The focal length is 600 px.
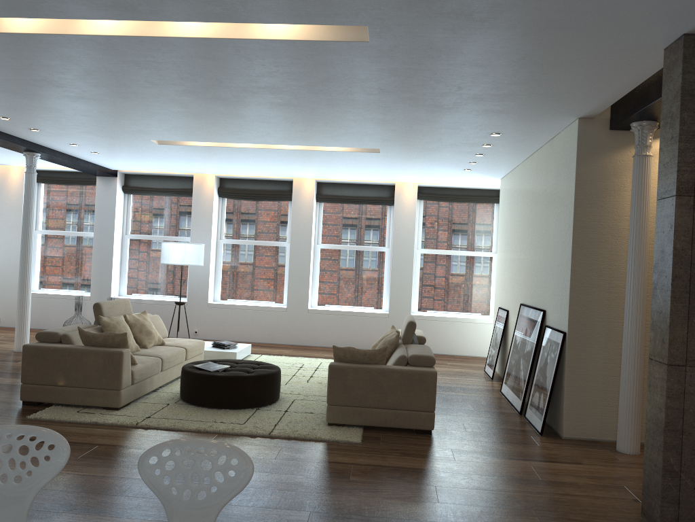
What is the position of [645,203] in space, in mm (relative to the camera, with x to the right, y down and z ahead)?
(2595, -500, 5247)

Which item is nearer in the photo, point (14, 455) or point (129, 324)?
point (14, 455)

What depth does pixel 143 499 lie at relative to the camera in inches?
147

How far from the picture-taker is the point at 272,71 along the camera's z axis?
4.73 metres

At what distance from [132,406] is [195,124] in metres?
3.12

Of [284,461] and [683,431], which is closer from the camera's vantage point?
[683,431]

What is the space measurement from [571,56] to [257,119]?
3.40 m

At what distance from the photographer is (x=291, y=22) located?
147 inches

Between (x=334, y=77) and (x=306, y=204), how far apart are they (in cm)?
610

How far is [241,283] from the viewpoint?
11.3 meters

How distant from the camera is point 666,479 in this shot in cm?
357

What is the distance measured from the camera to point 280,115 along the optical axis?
6134 millimetres

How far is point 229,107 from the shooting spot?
5.94 metres

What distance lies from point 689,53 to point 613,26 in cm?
50

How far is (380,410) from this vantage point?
5.51 m

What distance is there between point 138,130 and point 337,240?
186 inches

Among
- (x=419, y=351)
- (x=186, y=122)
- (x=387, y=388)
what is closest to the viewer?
(x=387, y=388)

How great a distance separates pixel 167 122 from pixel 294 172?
3.51 m

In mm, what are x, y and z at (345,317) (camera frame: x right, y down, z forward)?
(-43, 1015, 10780)

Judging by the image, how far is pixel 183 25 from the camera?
4084 millimetres

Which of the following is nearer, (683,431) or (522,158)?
(683,431)

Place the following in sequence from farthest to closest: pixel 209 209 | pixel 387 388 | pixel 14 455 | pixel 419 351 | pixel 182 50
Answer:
1. pixel 209 209
2. pixel 419 351
3. pixel 387 388
4. pixel 182 50
5. pixel 14 455

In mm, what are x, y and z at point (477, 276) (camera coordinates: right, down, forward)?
(2364, 290, 10947)
